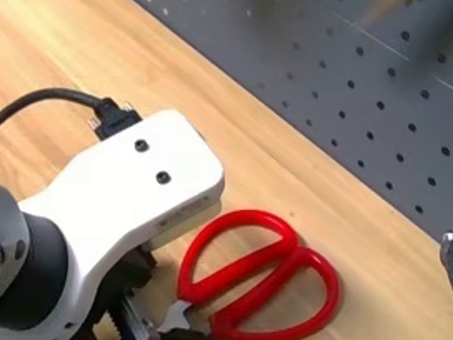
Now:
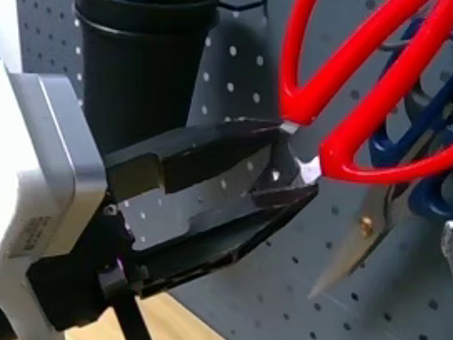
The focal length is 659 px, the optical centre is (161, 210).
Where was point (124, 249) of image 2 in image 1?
moved
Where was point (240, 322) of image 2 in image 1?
[270, 74]
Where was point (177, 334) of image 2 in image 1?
[199, 87]
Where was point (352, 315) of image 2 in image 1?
[399, 59]
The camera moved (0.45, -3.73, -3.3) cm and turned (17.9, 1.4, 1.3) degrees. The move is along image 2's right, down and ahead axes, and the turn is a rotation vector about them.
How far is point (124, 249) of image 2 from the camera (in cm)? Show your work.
Match in image 1: it moved, so can't triangulate
Depth ≈ 24.1 cm
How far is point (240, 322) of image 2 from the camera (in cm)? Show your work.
Match in image 1: (270, 74)
Lens distortion: small
With the camera's turn undone = (270, 74) rotated by (-17.9, -1.4, -1.3) degrees = (251, 280)
Disparity in y = 280 - 322 = -42 px
Pixels from centre = 280 - 210 = 70 px
Depth = (focal length × move down - pixels from centre × move ahead) / disparity = (659 × (-3.73) - 70 × (-3.3)) / (-42) = (-2458.07 - (-231)) / (-42) = -2227.07 / (-42) = 53.0 cm
